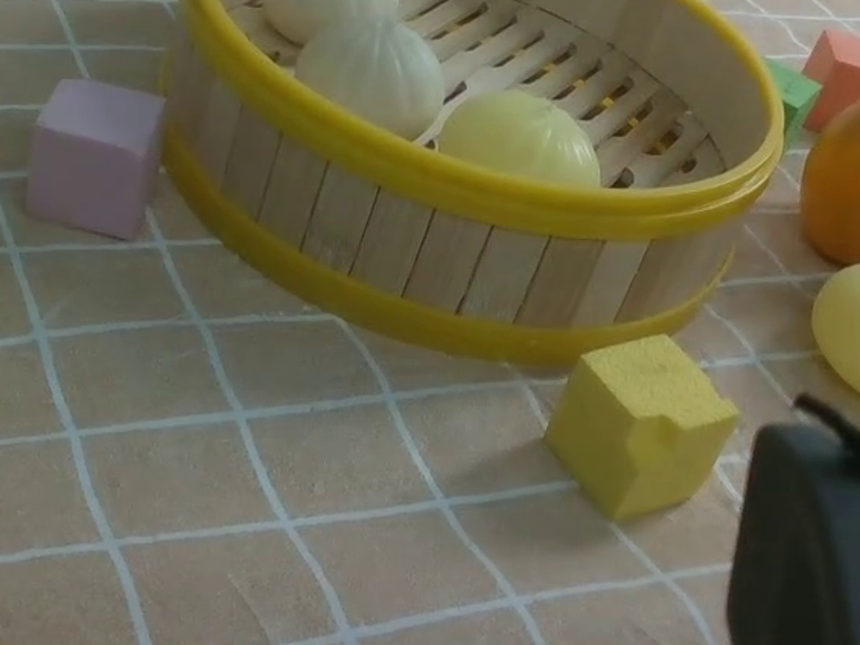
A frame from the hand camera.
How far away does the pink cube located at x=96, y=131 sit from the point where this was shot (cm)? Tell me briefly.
42.3 centimetres from the camera.
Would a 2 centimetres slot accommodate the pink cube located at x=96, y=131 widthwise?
No
